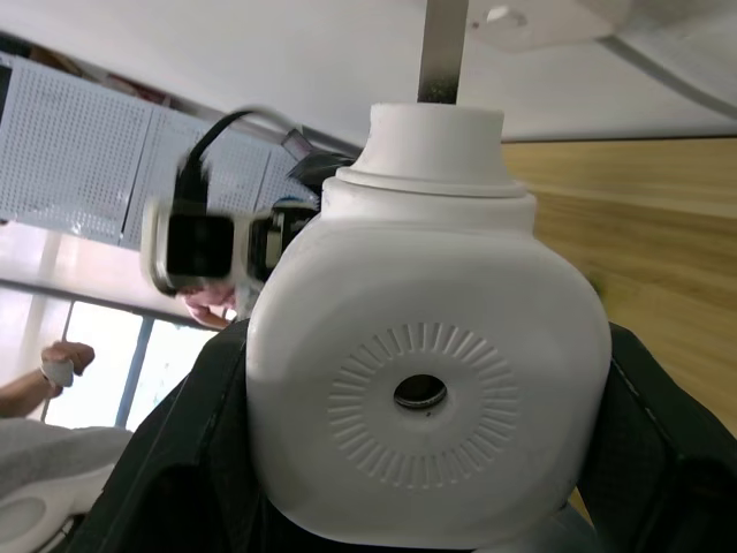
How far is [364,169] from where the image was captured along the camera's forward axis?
7.6cm

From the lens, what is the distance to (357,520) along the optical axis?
77 mm

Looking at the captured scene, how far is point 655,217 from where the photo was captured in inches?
12.89

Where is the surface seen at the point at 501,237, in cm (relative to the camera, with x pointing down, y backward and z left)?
(-0.6, -6.8, -2.0)

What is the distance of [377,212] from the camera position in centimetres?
7.1

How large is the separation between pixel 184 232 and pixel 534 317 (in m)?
0.218

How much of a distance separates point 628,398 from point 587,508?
24mm

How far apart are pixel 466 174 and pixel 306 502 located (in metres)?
0.060

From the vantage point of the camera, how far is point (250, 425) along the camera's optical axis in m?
0.073

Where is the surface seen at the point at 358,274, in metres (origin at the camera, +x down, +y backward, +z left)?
(0.000, -0.065, 0.002)

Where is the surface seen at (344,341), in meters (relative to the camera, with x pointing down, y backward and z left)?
(0.010, -0.067, 0.004)

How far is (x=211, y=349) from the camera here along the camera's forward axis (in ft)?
0.257

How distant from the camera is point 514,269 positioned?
66 millimetres

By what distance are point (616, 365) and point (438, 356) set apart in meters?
0.030

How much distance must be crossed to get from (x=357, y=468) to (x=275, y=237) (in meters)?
0.198

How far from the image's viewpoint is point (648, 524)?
6.2 cm

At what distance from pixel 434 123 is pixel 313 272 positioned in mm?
30

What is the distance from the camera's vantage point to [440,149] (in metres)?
0.070
